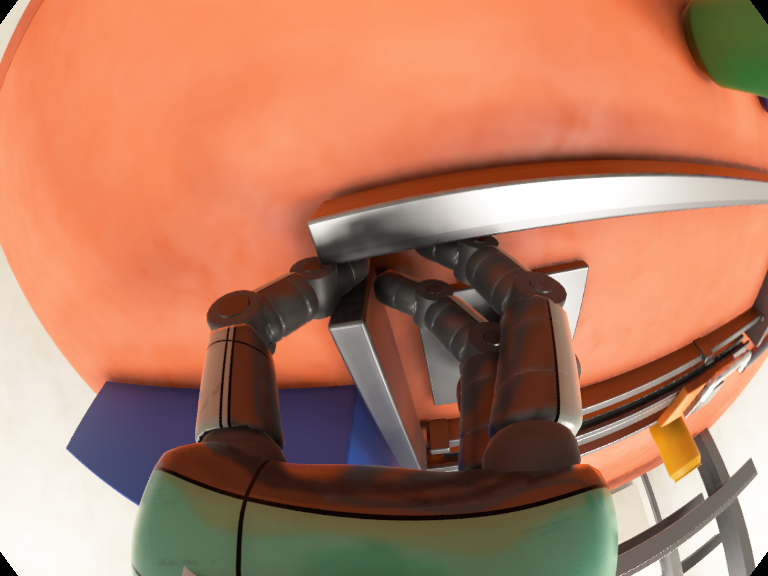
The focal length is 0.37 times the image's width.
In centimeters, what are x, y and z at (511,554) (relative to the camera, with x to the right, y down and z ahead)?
(1.4, 3.0, 1.9)

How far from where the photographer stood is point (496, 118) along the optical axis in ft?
0.31

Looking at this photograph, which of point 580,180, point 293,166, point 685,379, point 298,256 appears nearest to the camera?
point 580,180

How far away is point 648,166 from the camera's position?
0.268 feet

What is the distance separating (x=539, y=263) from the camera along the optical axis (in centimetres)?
13.2

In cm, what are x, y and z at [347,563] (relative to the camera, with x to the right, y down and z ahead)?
(-0.4, 2.8, 1.9)

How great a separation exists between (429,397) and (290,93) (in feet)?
0.68

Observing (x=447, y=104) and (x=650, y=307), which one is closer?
(x=447, y=104)

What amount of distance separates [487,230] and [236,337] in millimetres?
89

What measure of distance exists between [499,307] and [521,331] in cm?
2.3

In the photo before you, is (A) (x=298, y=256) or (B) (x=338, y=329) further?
(A) (x=298, y=256)

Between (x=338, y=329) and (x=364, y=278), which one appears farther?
(x=364, y=278)

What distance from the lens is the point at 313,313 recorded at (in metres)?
0.10

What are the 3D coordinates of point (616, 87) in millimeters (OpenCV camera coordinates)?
(111, -96, 76)

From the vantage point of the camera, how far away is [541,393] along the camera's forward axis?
4.3 cm

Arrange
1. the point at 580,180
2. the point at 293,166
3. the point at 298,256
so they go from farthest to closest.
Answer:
the point at 298,256 > the point at 293,166 > the point at 580,180

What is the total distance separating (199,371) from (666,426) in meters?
0.60

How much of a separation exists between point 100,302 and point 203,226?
0.574ft

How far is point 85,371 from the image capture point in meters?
0.25

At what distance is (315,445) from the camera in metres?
0.15

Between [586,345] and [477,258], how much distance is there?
0.482 ft

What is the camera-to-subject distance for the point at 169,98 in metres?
0.09

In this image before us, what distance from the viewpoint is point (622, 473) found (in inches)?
18.39
